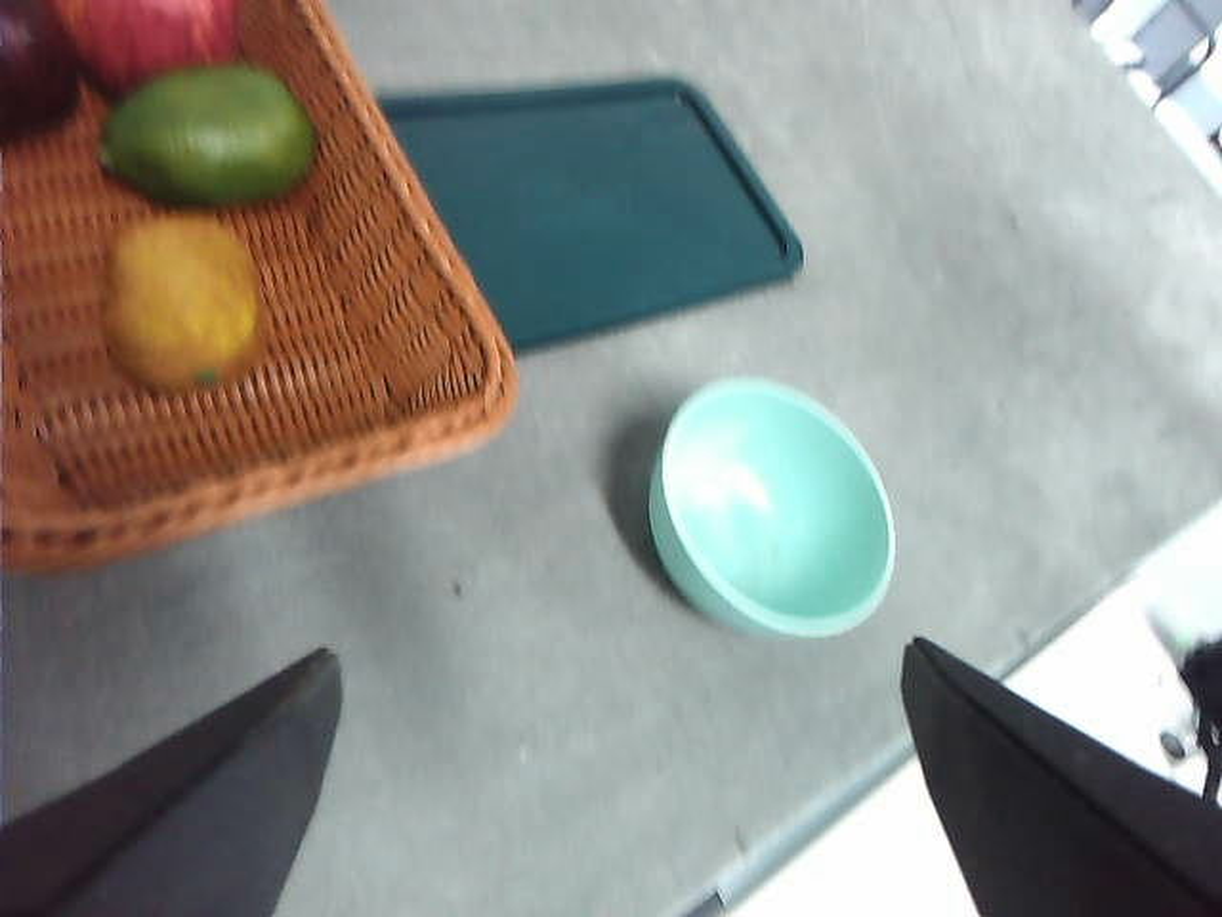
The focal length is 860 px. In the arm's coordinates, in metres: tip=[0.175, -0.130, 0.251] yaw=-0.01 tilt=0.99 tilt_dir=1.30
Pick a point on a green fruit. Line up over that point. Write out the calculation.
Green fruit: at (210, 134)
Spot straight below the gripper: (388, 885)
Error right in the image ≈ -0.119 m
Error up in the image ≈ 0.258 m
Image right, in the arm's axes = (cos(yaw), sin(yaw)) = (cos(-0.01), sin(-0.01)) = (1.000, -0.010)
Image up, in the arm's axes = (-sin(yaw), cos(yaw)) = (0.010, 1.000)
Move = error right · image right + error up · image up = -0.119 · (1.000, -0.010) + 0.258 · (0.010, 1.000) = (-0.116, 0.259) m
New position = tip + move = (0.175, -0.130) + (-0.116, 0.259) = (0.059, 0.129) m
Distance to move = √((-0.116)² + 0.259²) = 0.284 m
Lined up before moving (within 0.02 m)? 0.284 ≥ 0.02, so no
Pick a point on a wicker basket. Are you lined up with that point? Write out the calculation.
Wicker basket: at (384, 373)
Spot straight below the gripper: (388, 885)
Error right in the image ≈ -0.035 m
Error up in the image ≈ 0.202 m
Image right, in the arm's axes = (cos(yaw), sin(yaw)) = (cos(-0.01), sin(-0.01)) = (1.000, -0.010)
Image up, in the arm's axes = (-sin(yaw), cos(yaw)) = (0.010, 1.000)
Move = error right · image right + error up · image up = -0.035 · (1.000, -0.010) + 0.202 · (0.010, 1.000) = (-0.033, 0.202) m
New position = tip + move = (0.175, -0.130) + (-0.033, 0.202) = (0.142, 0.072) m
Distance to move = √((-0.033)² + 0.202²) = 0.205 m
Lined up (within 0.02 m)? 0.205 ≥ 0.02, so no
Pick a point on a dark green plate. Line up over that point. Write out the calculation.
Dark green plate: at (600, 205)
Spot straight below the gripper: (388, 885)
Error right in the image ≈ 0.065 m
Error up in the image ≈ 0.357 m
Image right, in the arm's axes = (cos(yaw), sin(yaw)) = (cos(-0.01), sin(-0.01)) = (1.000, -0.010)
Image up, in the arm's axes = (-sin(yaw), cos(yaw)) = (0.010, 1.000)
Move = error right · image right + error up · image up = 0.065 · (1.000, -0.010) + 0.357 · (0.010, 1.000) = (0.069, 0.356) m
New position = tip + move = (0.175, -0.130) + (0.069, 0.356) = (0.244, 0.226) m
Distance to move = √(0.069² + 0.356²) = 0.363 m
Lined up before moving (within 0.02 m)? 0.363 ≥ 0.02, so no
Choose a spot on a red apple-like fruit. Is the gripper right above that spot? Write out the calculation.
Red apple-like fruit: at (128, 39)
Spot straight below the gripper: (388, 885)
Error right in the image ≈ -0.158 m
Error up in the image ≈ 0.289 m
Image right, in the arm's axes = (cos(yaw), sin(yaw)) = (cos(-0.01), sin(-0.01)) = (1.000, -0.010)
Image up, in the arm's axes = (-sin(yaw), cos(yaw)) = (0.010, 1.000)
Move = error right · image right + error up · image up = -0.158 · (1.000, -0.010) + 0.289 · (0.010, 1.000) = (-0.155, 0.291) m
New position = tip + move = (0.175, -0.130) + (-0.155, 0.291) = (0.020, 0.161) m
Distance to move = √((-0.155)² + 0.291²) = 0.330 m
Lined up (within 0.02 m)? 0.330 ≥ 0.02, so no
